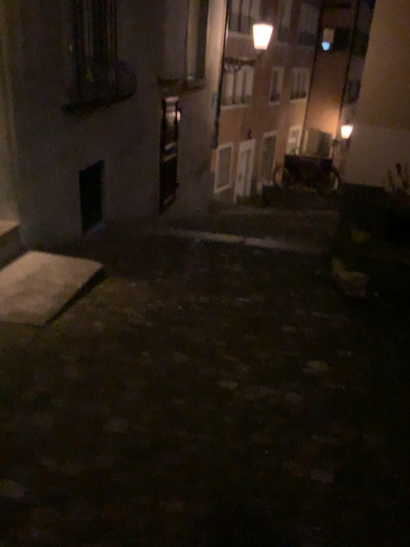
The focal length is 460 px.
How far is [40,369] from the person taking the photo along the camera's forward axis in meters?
2.26

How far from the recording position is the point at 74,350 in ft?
8.11

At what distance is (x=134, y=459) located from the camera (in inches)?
69.0

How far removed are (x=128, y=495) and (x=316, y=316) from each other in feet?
6.78

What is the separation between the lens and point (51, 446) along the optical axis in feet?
5.81

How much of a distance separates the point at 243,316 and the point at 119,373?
3.74 feet

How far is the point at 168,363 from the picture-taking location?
2.47 metres

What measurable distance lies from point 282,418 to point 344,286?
2004 millimetres

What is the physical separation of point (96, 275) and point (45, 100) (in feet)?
4.84

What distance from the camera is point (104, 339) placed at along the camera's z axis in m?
2.62

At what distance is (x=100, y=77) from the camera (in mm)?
4336

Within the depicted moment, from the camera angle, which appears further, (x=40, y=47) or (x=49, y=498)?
(x=40, y=47)

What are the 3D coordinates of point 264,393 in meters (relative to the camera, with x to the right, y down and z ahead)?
(0.30, 0.62, 2.28)

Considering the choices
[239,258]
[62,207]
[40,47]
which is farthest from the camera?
[239,258]

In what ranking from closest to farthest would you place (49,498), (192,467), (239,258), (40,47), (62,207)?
(49,498), (192,467), (40,47), (62,207), (239,258)

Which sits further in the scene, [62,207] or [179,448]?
[62,207]

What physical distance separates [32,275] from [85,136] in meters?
1.86

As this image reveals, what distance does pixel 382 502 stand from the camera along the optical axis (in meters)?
1.70

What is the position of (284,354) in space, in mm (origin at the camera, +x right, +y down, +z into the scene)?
(469, 512, 2693)

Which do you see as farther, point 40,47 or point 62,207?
point 62,207

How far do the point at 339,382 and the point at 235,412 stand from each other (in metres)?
0.69

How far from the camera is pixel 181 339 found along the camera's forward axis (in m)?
2.75

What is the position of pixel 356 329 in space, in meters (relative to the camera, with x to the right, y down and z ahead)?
(1.05, 0.42, 3.15)
